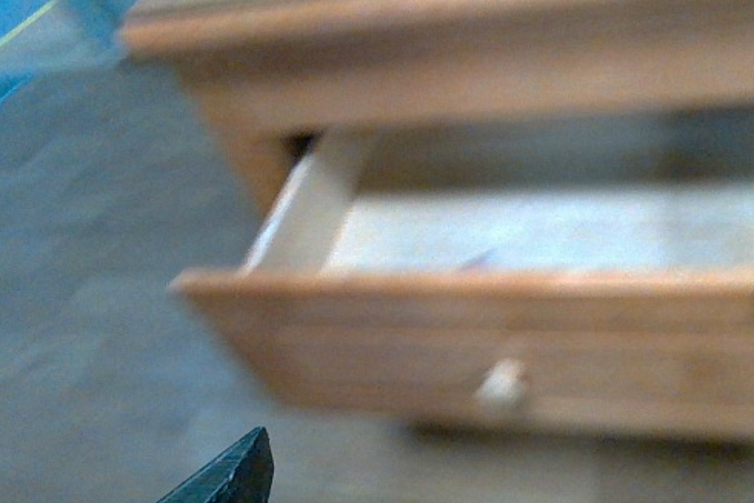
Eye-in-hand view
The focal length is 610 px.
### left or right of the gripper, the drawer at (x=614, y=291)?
Right.

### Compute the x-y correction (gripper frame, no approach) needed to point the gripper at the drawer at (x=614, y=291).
Right: 0.063 meters, then down: 0.070 meters.

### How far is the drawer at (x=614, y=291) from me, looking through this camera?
0.292 meters.

